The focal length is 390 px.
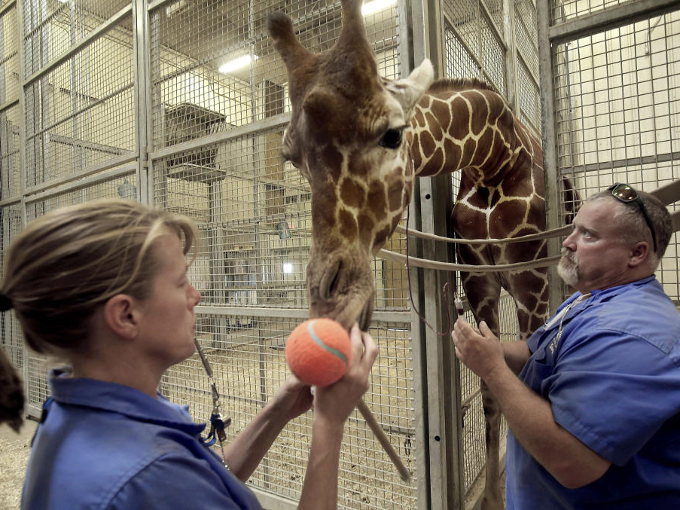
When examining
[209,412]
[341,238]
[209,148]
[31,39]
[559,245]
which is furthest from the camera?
[31,39]

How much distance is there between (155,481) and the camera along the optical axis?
52 centimetres

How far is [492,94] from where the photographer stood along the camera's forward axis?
80.7 inches

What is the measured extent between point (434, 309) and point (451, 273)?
0.81 feet

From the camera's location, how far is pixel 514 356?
136 centimetres

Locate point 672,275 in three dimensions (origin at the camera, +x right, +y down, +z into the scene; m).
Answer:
(2.77, 0.17, 3.30)

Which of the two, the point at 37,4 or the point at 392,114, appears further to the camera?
the point at 37,4

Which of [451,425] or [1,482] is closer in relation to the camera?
[451,425]

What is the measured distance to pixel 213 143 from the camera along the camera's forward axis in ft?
8.44

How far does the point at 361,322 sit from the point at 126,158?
8.87ft

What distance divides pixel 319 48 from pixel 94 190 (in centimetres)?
427

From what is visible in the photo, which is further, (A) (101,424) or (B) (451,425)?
(B) (451,425)

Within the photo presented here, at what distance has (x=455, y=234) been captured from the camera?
6.93ft

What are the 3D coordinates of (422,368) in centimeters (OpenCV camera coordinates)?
(41, 56, 194)

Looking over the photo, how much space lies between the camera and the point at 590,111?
385cm

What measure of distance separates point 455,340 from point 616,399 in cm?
42

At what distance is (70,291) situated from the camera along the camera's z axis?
0.59 meters

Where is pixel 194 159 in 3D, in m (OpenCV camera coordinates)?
(-1.05, -0.69, 2.80)

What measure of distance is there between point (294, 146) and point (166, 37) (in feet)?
8.62

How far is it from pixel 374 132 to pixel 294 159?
32 cm

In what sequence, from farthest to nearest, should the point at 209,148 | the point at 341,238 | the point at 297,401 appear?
the point at 209,148 > the point at 341,238 > the point at 297,401

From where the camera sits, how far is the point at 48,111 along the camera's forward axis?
4219mm

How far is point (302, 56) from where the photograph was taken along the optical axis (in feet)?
4.46
